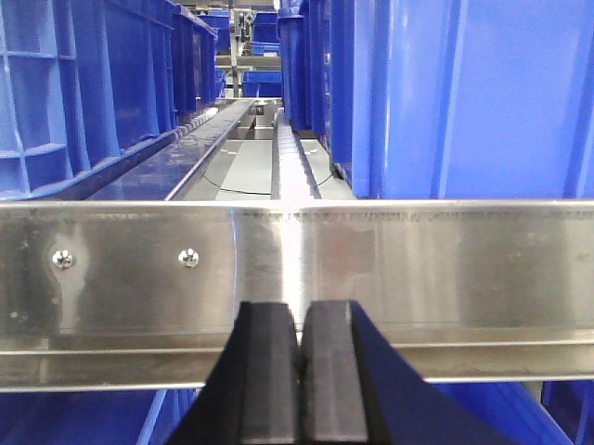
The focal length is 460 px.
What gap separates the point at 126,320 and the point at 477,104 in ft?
0.66

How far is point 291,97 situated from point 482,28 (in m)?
0.49

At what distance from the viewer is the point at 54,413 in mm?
874

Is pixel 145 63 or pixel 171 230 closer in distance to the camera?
pixel 171 230

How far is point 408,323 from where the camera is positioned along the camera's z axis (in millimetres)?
235

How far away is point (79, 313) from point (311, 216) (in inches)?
4.78

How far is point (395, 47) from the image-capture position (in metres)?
0.22

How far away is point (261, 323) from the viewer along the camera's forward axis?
9.9 cm

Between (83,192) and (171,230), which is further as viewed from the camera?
(83,192)

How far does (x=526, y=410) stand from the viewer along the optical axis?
760mm

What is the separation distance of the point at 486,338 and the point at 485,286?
29 mm

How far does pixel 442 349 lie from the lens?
0.786 ft

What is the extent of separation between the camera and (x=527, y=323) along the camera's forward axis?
23.8 cm

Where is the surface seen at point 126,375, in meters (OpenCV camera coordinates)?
(-0.086, 0.085, 0.234)

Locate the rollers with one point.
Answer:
[292,162]

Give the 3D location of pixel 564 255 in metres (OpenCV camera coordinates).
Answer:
(0.139, 0.025, 0.240)

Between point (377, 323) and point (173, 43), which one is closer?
point (377, 323)

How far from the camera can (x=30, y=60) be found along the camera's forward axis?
0.26 metres
